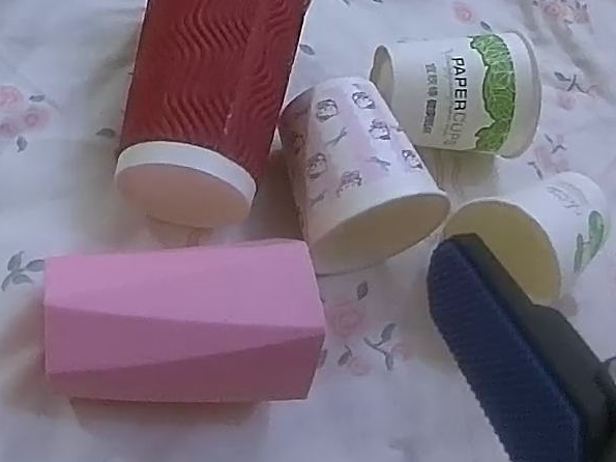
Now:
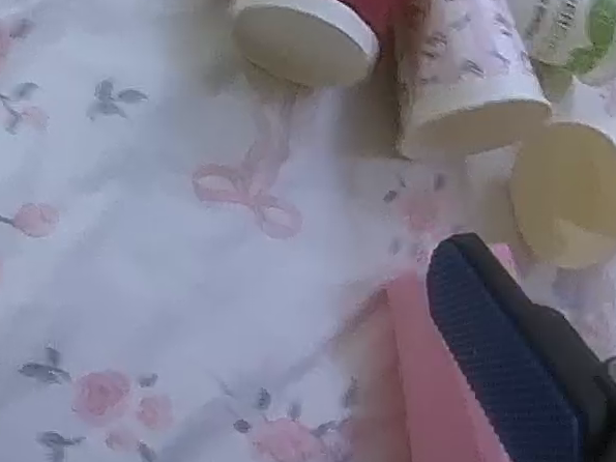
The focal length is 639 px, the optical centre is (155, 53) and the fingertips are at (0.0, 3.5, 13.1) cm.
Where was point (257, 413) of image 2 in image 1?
out of view
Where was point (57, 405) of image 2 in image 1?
out of view
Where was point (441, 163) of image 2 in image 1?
[361, 270]
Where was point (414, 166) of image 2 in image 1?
[333, 279]
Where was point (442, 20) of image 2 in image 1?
[319, 140]
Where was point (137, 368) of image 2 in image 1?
out of view
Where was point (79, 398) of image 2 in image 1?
out of view
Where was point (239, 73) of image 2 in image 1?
[141, 228]
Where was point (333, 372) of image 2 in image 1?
out of view
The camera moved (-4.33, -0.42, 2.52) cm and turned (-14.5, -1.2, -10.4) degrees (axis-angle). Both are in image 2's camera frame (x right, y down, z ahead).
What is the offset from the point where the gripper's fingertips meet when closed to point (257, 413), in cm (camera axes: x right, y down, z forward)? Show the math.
In image 1: out of view, so can't triangulate
Depth by eye ≈ 20.3 cm
Right of the camera ≈ 3.7 cm
Down from the camera ≈ 13.1 cm
Offset = (right, down, depth) - fingertips = (3.7, 13.1, 20.3) - (0.0, 3.5, 13.1) = (3.7, 9.6, 7.2) cm
Between the fingers? no
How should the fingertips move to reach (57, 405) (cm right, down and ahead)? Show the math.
In image 1: out of view, so can't triangulate
Depth by eye ≈ 18.3 cm
Right of the camera ≈ -3.2 cm
Down from the camera ≈ 11.4 cm
Offset = (right, down, depth) - fingertips = (-3.2, 11.4, 18.3) - (0.0, 3.5, 13.1) = (-3.2, 7.9, 5.2) cm
Between the fingers? no
